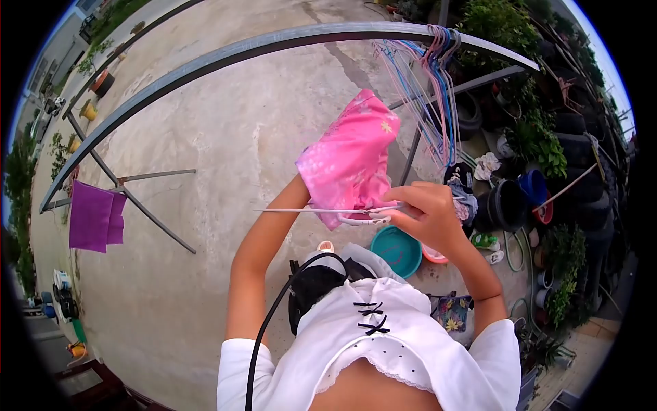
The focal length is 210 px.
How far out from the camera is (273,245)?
1.042 ft

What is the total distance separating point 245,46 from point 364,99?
0.206 meters

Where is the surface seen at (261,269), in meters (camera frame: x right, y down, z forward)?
(-0.097, 0.101, 0.303)

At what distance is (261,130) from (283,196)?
142.7cm

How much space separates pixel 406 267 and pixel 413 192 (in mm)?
1202

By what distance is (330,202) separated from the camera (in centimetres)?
31.6

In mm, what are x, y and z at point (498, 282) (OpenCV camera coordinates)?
(301, 137, 251)

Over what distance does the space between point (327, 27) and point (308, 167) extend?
213mm

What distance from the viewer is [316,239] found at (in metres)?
1.400

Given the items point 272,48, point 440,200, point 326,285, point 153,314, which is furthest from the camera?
point 153,314

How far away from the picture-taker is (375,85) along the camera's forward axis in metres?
1.686

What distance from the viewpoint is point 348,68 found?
1.791m

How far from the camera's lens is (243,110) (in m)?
1.647

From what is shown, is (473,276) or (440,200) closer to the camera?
(440,200)

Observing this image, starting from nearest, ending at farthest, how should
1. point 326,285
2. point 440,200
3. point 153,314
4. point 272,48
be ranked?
point 440,200 → point 272,48 → point 326,285 → point 153,314

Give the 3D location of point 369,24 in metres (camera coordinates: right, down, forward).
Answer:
(0.066, -0.264, 0.222)

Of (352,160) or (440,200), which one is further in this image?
(352,160)

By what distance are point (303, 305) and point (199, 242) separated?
4.478 ft

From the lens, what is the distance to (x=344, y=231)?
142.4 centimetres

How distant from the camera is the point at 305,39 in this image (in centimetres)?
23.1

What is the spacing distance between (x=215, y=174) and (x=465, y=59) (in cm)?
233.5

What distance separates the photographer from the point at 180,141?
165.7cm
